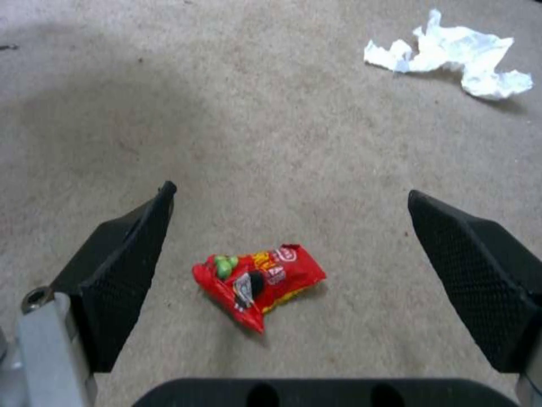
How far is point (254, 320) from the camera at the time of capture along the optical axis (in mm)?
159

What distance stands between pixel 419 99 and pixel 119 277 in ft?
1.187

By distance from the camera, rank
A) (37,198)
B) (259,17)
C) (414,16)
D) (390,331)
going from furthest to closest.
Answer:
(414,16), (259,17), (37,198), (390,331)

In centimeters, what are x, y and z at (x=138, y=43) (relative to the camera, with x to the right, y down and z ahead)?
(-17.3, -15.7, 35.2)

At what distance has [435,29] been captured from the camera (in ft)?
1.324

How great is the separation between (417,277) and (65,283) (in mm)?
205

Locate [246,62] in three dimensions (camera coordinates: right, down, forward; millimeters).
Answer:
(-32, -137, 352)

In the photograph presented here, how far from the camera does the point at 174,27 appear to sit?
1.271 feet

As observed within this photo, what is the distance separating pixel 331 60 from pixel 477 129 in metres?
0.188

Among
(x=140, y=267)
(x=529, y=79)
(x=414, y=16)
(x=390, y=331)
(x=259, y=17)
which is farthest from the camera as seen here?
(x=414, y=16)

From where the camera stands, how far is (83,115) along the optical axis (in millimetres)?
264

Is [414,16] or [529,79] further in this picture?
[414,16]

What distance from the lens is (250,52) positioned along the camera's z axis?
1.208 ft

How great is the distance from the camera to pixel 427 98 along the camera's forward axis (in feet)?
1.114

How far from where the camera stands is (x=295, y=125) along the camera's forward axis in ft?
0.942

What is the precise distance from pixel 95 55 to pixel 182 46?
0.102 meters

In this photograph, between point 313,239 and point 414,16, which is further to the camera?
point 414,16

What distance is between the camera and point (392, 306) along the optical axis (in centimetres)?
18.4

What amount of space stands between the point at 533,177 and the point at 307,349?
27.4 cm

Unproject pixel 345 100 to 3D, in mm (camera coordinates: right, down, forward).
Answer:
(87, -92, 323)

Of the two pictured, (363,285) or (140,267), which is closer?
(140,267)

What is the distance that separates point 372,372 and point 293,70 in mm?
281

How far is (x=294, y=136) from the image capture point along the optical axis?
0.910 feet
